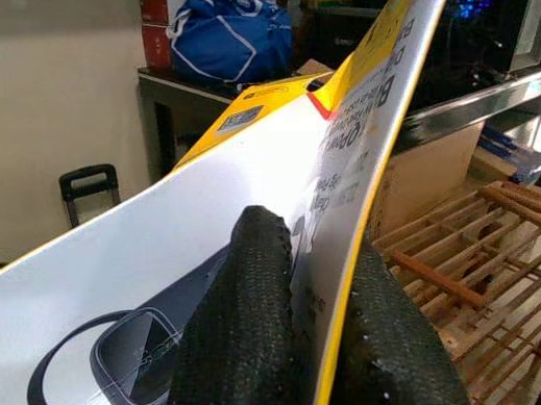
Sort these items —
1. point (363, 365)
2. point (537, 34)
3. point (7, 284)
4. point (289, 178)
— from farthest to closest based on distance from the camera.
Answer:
point (537, 34), point (289, 178), point (7, 284), point (363, 365)

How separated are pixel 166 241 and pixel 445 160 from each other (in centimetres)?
91.8

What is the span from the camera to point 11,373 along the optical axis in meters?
0.10

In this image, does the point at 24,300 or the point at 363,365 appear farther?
the point at 24,300

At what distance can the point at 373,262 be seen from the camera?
2.92 inches

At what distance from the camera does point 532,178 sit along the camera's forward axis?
3.524 ft

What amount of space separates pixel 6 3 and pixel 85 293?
3.360ft

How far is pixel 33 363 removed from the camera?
10.2 centimetres

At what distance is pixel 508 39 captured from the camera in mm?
909

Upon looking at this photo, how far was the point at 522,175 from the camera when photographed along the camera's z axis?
103.7 centimetres

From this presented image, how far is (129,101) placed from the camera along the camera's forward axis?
110.2 cm

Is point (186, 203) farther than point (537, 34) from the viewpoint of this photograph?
No

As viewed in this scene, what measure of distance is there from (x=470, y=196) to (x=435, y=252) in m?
0.23

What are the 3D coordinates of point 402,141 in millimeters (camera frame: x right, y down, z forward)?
(231, -108, 736)

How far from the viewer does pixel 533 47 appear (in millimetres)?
966

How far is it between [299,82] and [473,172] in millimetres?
1035

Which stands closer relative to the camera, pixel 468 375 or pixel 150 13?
pixel 468 375

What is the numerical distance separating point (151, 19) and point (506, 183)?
0.91 meters

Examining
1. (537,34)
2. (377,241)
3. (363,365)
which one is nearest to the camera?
(363,365)

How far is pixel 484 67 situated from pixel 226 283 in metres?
1.04

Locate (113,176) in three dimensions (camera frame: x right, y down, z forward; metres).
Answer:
(-0.406, -0.068, 1.082)

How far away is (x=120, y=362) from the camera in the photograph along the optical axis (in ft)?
0.37

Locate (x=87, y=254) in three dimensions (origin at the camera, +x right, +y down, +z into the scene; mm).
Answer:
(-46, 13, 105)
